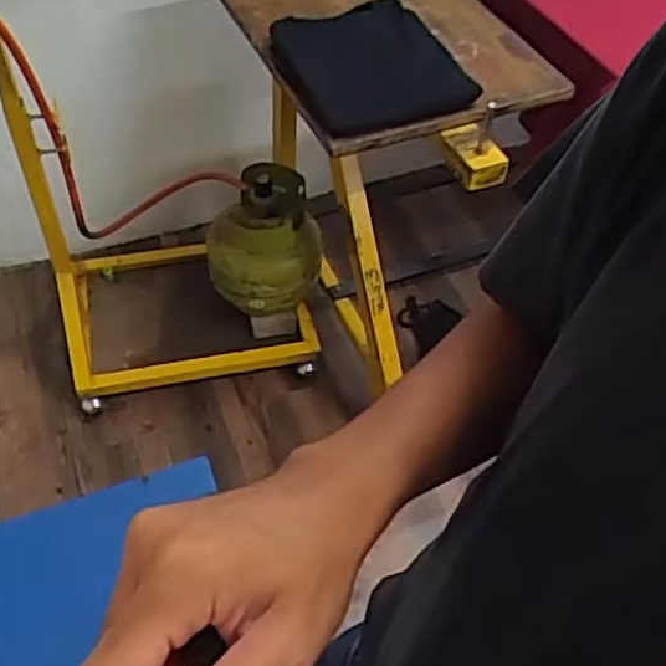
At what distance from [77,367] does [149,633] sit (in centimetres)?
157.6

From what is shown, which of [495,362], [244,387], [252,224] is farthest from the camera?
[244,387]

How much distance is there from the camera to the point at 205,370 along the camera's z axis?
177.5 cm

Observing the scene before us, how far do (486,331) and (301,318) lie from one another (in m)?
1.404

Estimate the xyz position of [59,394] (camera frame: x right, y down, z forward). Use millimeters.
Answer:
(-668, 150, 1867)

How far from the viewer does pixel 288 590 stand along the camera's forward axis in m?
0.259

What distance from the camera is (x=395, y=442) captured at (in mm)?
340

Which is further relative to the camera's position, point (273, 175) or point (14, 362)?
point (14, 362)

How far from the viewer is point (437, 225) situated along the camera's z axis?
2.027m

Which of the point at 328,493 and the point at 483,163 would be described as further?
the point at 483,163

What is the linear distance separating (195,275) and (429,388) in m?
1.600

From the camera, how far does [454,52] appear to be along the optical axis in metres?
1.252

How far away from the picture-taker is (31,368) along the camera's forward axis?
1.891 m

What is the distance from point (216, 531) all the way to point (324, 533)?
4.3 centimetres

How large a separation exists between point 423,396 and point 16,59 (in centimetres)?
114.9

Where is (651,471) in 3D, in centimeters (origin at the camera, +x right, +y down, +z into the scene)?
(14.0, 6.1, 35.0)

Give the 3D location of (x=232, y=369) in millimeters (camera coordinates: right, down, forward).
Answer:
(-231, 85, 1787)

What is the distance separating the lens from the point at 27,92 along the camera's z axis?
1324 mm

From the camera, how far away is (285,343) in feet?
5.991

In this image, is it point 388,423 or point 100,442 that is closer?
point 388,423

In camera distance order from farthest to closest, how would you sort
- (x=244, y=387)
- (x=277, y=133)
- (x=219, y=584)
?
(x=277, y=133) > (x=244, y=387) > (x=219, y=584)

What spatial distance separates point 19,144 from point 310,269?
2.119ft

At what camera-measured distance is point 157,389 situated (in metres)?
1.765
